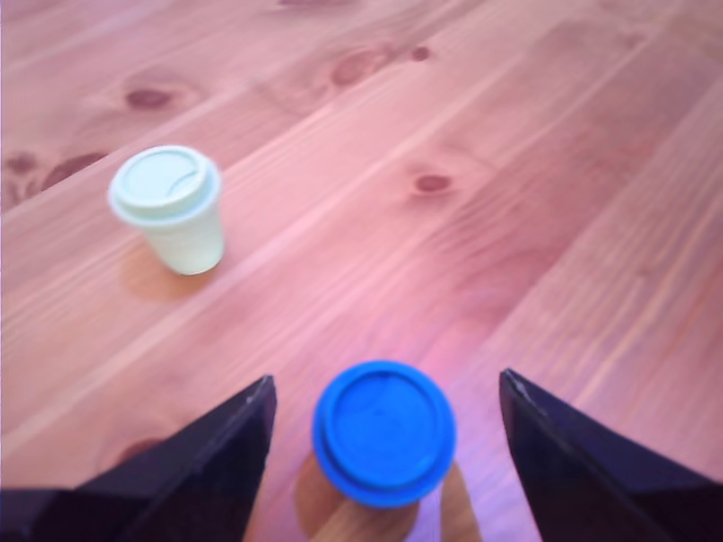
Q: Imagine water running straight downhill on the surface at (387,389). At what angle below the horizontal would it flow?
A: 3°
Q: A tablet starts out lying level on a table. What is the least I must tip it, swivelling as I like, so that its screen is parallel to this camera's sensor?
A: 35°
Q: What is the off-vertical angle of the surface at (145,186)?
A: 89°
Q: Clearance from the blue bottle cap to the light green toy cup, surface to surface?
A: 3.0 inches
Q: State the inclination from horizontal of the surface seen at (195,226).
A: 76°
